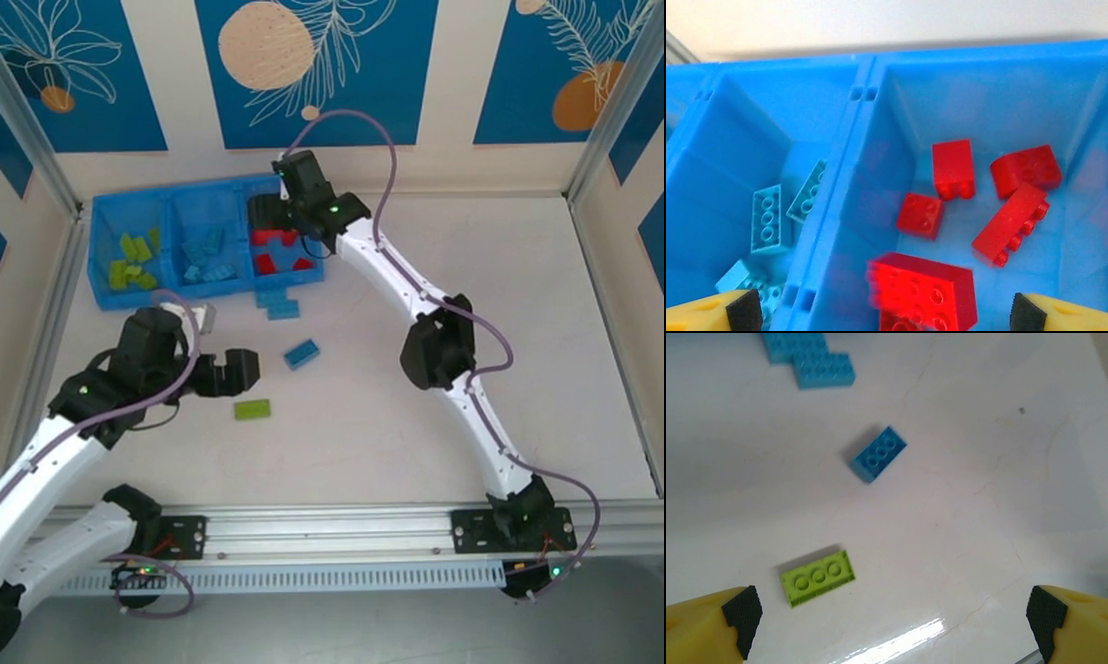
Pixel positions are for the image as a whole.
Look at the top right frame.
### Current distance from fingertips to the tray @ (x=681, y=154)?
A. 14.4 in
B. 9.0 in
B

